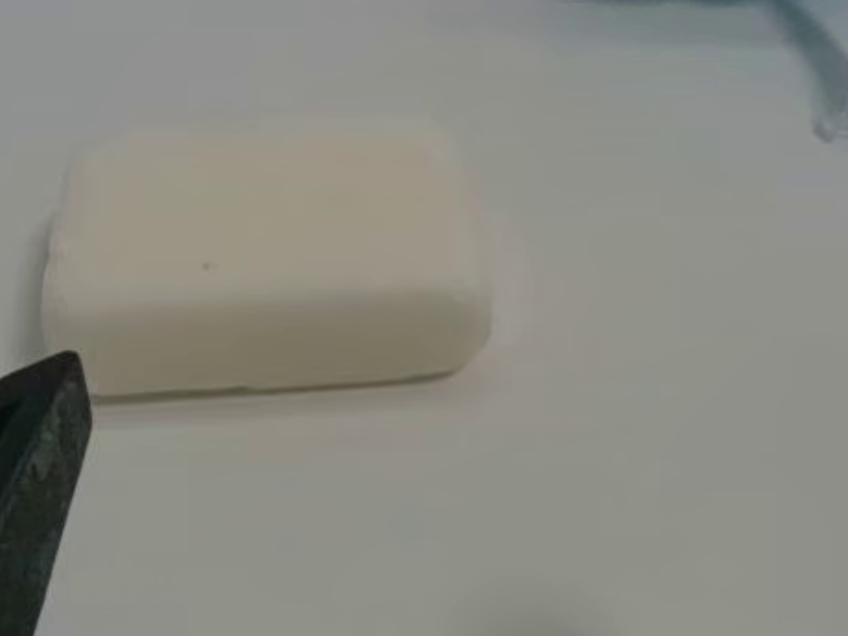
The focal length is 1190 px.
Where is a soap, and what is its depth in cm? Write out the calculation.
Position in the image: (270, 255)
Endpoints: (41, 273), (484, 243)
Size in the image = sqrt((484 - 41)^2 + (273 - 243)^2) = 444 px
Actual size ≈ 8.5 cm
Depth = focal length * actual size / size in the image = 1190 * 8.5 / 444 = 22.8 cm
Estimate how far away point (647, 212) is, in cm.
27.7
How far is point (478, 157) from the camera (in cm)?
29.3
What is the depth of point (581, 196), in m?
0.28
